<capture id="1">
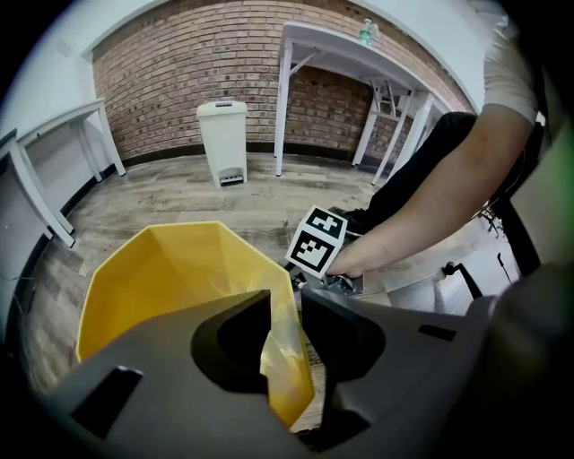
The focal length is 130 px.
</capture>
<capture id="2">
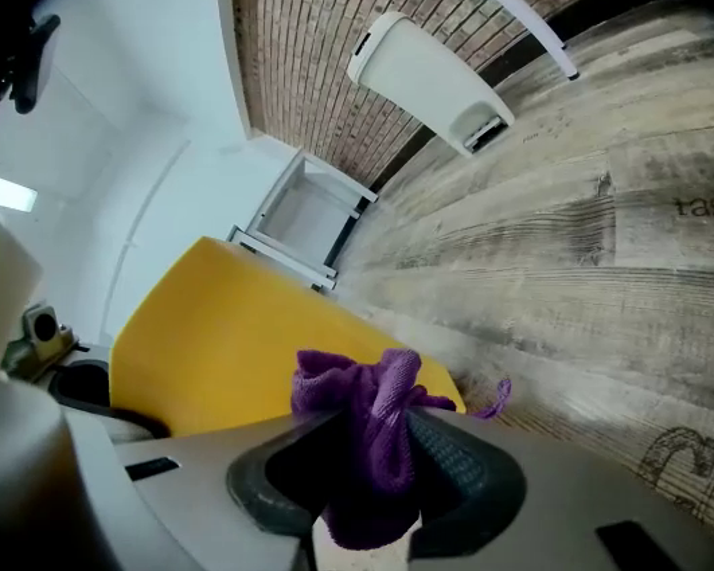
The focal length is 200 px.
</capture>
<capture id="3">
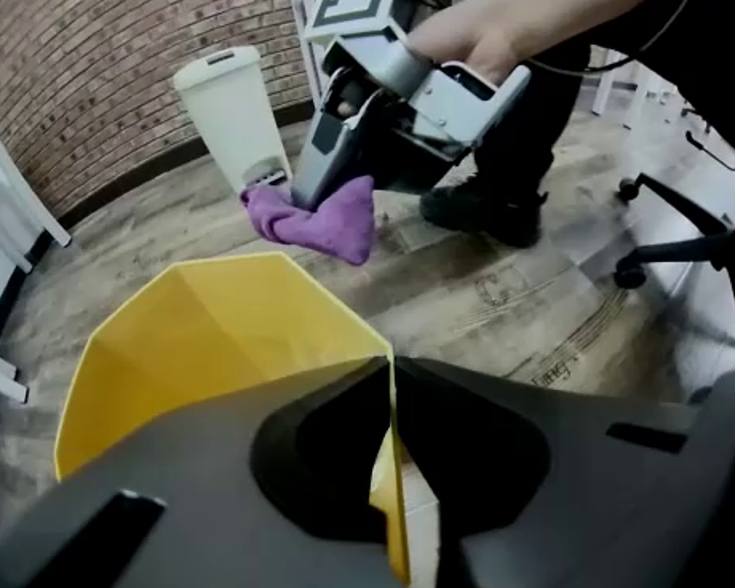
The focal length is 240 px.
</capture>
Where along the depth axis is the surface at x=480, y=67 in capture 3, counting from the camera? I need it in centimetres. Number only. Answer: 9.9
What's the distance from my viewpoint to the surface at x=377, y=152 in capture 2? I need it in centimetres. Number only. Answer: 143.1
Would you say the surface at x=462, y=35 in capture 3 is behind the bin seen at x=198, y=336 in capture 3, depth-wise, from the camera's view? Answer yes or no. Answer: no
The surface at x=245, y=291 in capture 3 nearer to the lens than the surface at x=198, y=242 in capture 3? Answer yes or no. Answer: yes
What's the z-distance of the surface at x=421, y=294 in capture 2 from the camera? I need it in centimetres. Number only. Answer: 39.1
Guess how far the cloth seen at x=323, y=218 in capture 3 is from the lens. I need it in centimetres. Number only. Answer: 16.5
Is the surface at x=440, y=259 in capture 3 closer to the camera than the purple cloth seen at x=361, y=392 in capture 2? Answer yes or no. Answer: no
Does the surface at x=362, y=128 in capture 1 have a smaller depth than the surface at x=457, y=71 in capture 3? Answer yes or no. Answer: no
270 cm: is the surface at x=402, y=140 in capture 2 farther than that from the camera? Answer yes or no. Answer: no
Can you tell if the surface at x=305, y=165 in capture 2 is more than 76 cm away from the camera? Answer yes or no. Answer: yes
